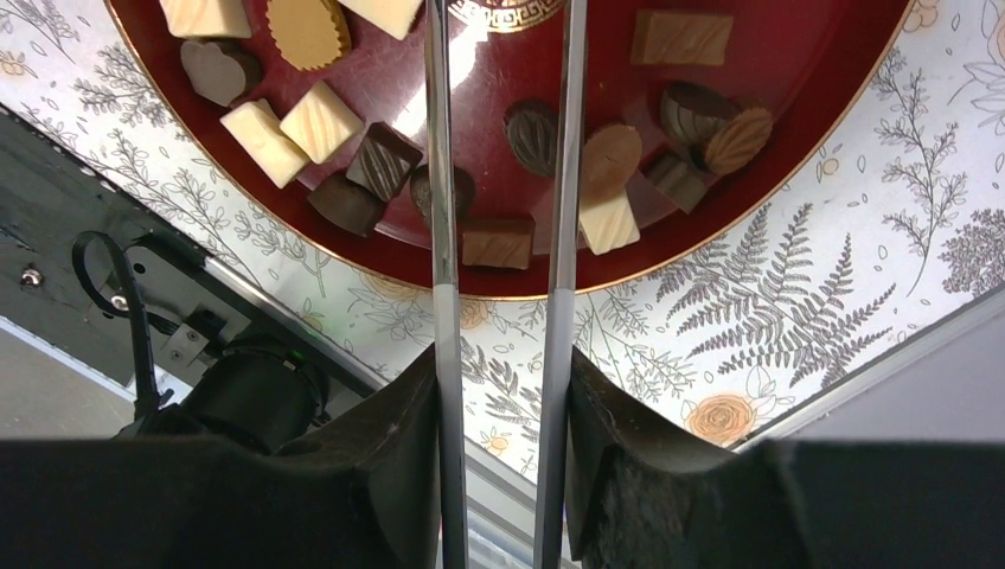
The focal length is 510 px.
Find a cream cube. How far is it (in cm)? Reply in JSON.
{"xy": [249, 121], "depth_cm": 21.4}
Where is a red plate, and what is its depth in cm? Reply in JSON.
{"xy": [807, 46], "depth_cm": 21.2}
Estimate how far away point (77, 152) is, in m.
0.25
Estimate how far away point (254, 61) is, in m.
0.22
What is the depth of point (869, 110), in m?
0.23
